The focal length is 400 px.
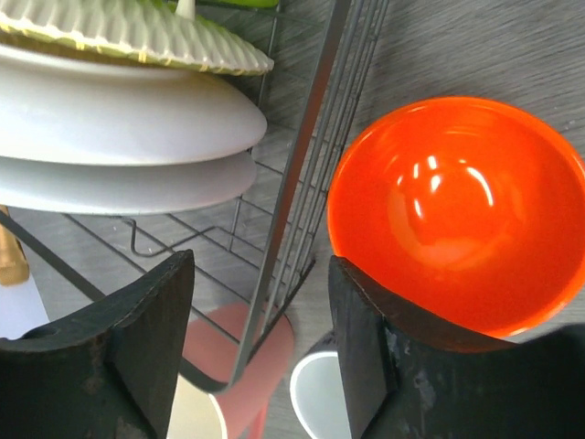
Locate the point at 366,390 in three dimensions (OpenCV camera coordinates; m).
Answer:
(0.018, 0.041, 0.096)

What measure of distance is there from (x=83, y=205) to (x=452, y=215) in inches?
6.82

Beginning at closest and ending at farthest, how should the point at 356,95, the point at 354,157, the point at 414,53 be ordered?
the point at 354,157
the point at 414,53
the point at 356,95

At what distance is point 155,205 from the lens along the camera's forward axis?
15.2cm

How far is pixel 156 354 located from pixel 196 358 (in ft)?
0.483

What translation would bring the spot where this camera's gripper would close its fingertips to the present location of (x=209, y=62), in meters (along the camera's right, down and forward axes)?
(-0.020, -0.081, 0.009)

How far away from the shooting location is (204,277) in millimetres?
357

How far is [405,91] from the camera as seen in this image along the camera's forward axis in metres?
0.229

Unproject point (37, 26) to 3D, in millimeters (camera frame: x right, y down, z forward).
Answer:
(-82, -62, 122)

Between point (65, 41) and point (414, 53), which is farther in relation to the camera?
point (414, 53)

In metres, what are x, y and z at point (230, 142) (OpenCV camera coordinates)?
(-0.028, -0.034, 0.173)

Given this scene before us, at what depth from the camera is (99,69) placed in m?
0.153

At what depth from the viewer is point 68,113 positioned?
13.5 cm

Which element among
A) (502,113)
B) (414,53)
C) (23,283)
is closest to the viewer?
(502,113)

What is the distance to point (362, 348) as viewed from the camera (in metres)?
0.100

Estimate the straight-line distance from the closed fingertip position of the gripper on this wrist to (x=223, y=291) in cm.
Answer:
21.1

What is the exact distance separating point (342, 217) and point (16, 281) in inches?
23.44

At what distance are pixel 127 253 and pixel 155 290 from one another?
13.37 inches

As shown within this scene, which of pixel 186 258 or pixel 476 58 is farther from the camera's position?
pixel 476 58

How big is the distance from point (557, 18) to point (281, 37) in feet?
0.487

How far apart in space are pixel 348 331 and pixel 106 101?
12.1 cm

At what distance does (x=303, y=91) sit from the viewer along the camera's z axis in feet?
0.848

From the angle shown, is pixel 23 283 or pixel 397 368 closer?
pixel 397 368

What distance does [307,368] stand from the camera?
0.206m

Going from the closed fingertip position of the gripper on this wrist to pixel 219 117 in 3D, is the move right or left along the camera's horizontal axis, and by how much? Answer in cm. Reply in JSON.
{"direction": "left", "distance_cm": 2.0}

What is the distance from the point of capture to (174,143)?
0.495 feet

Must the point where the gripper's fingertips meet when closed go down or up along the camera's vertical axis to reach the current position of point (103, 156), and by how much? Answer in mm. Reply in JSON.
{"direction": "up", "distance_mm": 39}
